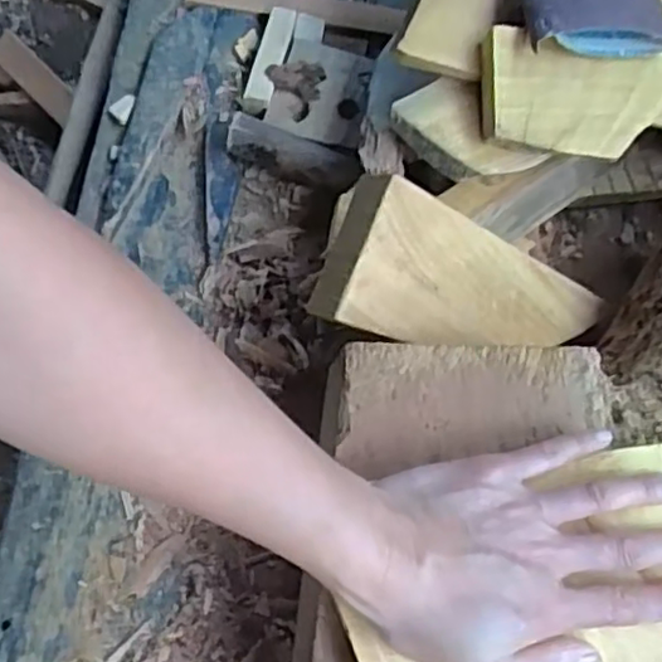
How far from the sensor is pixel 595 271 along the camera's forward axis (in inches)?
24.87

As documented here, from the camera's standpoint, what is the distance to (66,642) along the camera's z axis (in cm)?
51.2

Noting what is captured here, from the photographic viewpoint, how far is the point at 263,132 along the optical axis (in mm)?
586

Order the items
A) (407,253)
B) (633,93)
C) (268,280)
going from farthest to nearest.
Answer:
(268,280) → (633,93) → (407,253)

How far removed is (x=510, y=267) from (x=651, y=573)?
21.5cm

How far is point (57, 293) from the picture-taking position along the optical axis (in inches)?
8.16

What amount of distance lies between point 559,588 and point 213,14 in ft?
1.729

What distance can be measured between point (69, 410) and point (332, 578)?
14.2cm

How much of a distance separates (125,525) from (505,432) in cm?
28.1

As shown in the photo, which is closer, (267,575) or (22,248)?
(22,248)

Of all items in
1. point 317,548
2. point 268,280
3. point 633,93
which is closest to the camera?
point 317,548

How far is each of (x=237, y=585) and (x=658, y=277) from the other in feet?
1.189

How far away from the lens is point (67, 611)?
51.8 cm

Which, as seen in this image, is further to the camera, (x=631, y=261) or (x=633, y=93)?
(x=631, y=261)

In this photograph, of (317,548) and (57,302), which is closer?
(57,302)

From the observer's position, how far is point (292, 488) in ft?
0.934

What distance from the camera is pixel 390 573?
0.324m

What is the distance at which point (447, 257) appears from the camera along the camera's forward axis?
1.604ft

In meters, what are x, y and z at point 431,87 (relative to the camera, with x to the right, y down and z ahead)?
(0.071, -0.173, 0.539)

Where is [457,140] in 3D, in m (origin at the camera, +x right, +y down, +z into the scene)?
(0.088, -0.132, 0.528)

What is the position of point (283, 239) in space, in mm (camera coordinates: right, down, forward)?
(-38, -73, 603)

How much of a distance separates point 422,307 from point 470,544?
0.175 m

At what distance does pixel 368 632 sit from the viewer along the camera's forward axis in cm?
36.0
